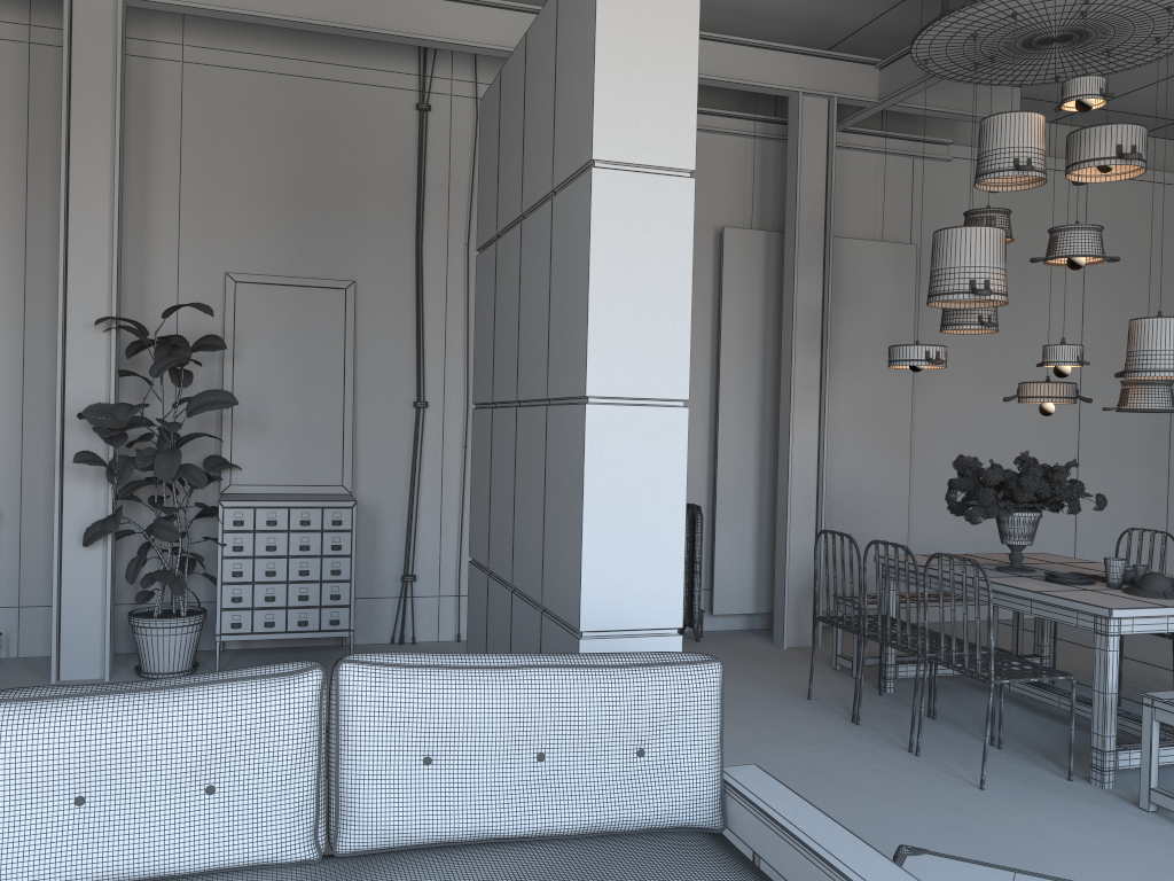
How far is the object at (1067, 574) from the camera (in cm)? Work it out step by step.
Edge pixels: (1045, 573), (1095, 577)
Real size ~ 26.8 cm
Size in the image = sqrt((1095 - 1045)**2 + (577 - 573)**2) = 50 px
Focal length ~ 1020 px
Distance from the camera = focal length * real size / size in the image = 1020 * 26.8 / 50 = 546.7 cm
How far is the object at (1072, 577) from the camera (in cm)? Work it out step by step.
Edge pixels: (1045, 576), (1094, 579)
Real size ~ 24.9 cm
Size in the image = sqrt((1094 - 1045)**2 + (579 - 576)**2) = 49 px
Distance from the camera = focal length * real size / size in the image = 1020 * 24.9 / 49 = 518.3 cm
